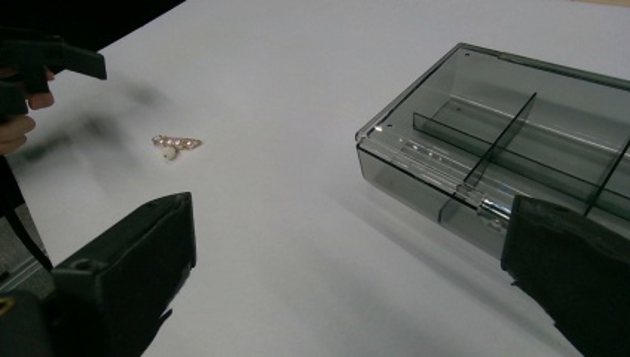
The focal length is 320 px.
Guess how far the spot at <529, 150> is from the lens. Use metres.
~0.227 m

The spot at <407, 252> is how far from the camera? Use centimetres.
~20.2 cm

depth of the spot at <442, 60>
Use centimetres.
~23.5 cm

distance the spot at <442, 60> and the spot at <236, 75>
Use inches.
~9.2 in

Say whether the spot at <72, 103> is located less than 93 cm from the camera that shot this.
Yep

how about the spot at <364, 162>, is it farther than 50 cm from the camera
Nope

